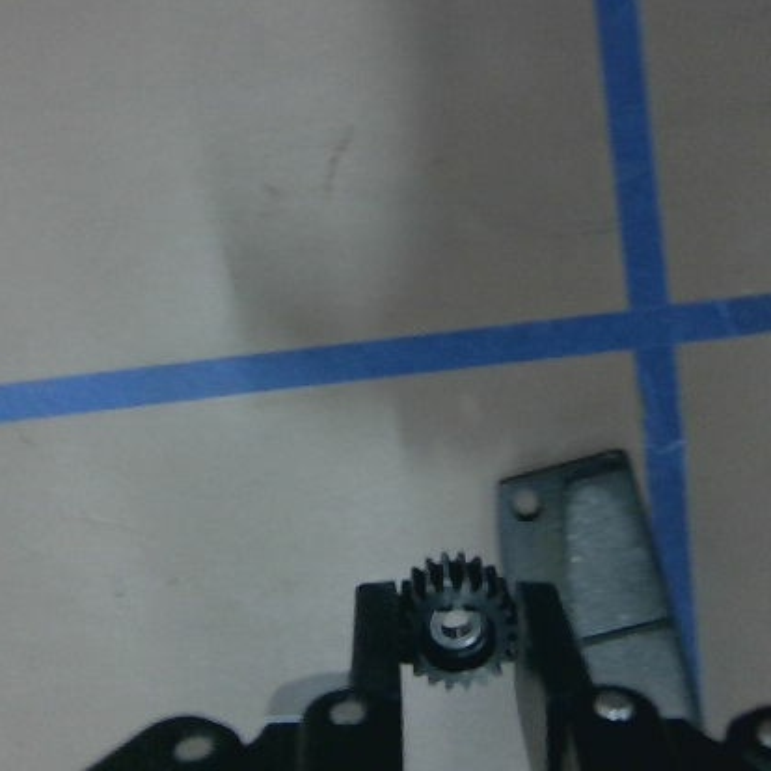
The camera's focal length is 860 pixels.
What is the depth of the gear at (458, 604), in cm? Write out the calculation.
Physical size ≈ 2.1 cm
Edges: (457, 555), (462, 683)
Size in the image = √((462 − 457)² + (683 − 555)²) = 128 px
Distance from the camera = focal length × physical size / size in the image = 860 × 2.1 / 128 = 14.1 cm
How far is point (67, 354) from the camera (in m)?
0.218
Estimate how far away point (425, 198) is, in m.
0.208
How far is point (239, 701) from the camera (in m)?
0.238
